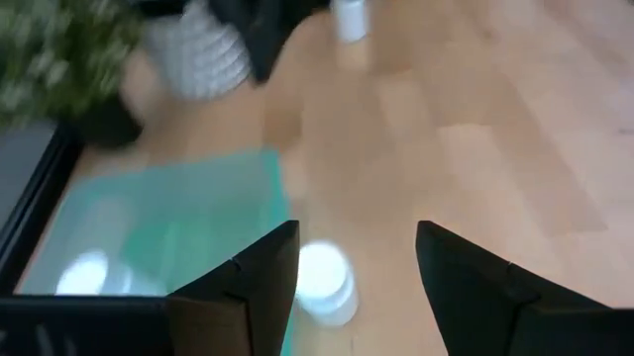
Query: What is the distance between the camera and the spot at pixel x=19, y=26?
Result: I'd estimate 23.9cm.
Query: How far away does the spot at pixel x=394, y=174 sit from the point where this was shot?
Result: Maybe 30.8cm.
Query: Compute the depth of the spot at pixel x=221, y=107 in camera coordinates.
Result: It's roughly 40.9cm from the lens.
